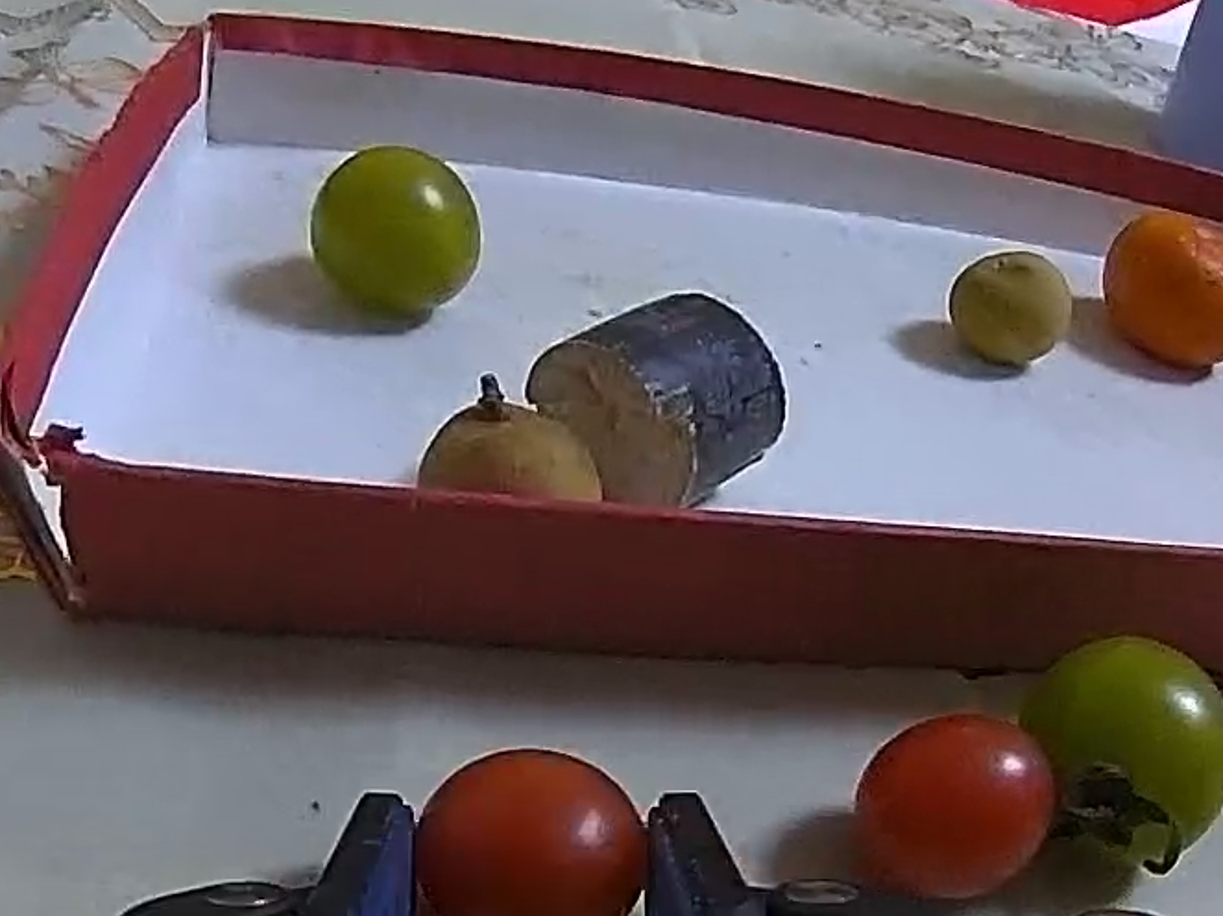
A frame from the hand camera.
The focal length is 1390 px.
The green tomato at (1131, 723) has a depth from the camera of 18.2 cm.
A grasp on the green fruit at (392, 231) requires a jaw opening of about 3.4 cm.
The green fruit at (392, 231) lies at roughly 27.4 cm from the camera.
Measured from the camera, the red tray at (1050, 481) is 27.9 cm away.
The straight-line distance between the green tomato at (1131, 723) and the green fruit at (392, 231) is 16.9 cm.
